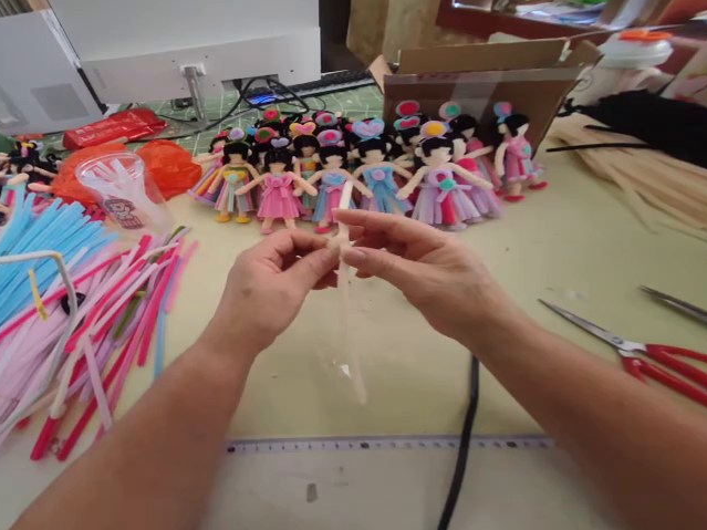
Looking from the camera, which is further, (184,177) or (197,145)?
(197,145)

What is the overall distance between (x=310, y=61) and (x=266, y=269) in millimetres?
736

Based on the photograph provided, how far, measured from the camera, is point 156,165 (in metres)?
0.472

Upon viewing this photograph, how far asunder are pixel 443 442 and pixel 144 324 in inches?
11.41

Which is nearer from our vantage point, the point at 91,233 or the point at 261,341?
the point at 261,341

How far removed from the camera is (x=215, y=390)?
0.224 m

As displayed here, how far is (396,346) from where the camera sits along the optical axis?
364 millimetres

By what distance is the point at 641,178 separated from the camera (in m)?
0.542

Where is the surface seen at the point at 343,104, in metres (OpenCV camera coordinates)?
(-0.015, -0.498, 0.785)

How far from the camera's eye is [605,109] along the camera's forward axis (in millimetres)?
2259

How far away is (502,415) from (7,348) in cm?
42.5

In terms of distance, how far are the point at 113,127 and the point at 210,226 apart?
0.501 m

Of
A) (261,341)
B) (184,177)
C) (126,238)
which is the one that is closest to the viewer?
(261,341)

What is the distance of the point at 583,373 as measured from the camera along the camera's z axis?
25.4cm

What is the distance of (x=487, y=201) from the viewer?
18.93 inches

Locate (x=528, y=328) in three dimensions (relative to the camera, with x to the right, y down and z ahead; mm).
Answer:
(95, 46, 257)

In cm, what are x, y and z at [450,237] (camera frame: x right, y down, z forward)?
(6.1, -2.7, 26.5)

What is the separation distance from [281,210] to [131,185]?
209 mm

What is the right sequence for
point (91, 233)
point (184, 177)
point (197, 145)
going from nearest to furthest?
1. point (91, 233)
2. point (184, 177)
3. point (197, 145)

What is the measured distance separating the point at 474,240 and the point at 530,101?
229 millimetres

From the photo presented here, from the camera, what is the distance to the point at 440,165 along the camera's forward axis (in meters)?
0.438

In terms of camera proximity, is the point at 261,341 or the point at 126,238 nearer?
the point at 261,341

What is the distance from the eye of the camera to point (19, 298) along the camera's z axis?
27.5 centimetres
